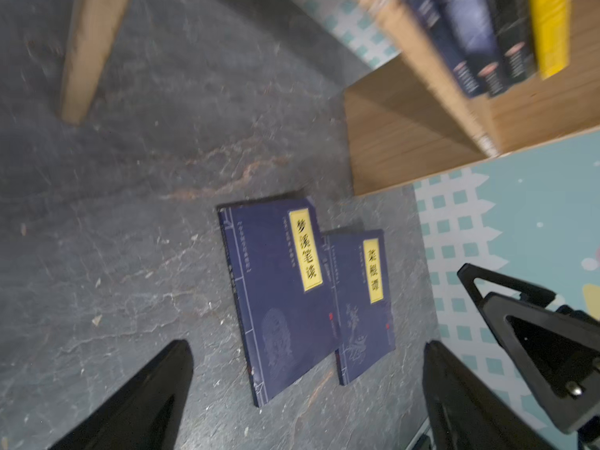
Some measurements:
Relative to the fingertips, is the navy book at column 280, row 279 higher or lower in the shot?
Higher.
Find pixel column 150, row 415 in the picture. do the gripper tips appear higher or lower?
Higher.
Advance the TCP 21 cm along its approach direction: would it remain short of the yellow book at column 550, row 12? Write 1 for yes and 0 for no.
0
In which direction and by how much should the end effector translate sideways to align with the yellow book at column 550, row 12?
Right 12.5 cm.
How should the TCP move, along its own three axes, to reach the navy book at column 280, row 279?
Left 2.5 cm, down 11.8 cm, forward 17.3 cm.
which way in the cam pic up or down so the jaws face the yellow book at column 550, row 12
Up.
